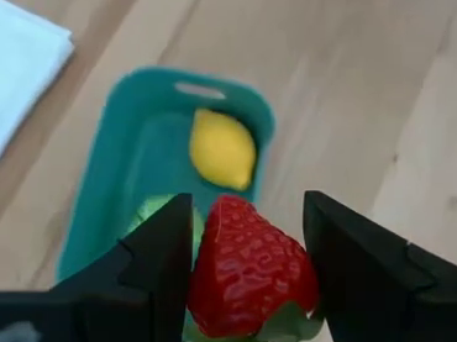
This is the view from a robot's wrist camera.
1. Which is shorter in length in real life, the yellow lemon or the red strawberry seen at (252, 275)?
the red strawberry
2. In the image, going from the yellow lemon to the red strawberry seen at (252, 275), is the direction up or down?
down
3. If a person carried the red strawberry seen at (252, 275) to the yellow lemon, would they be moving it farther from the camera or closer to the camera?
farther
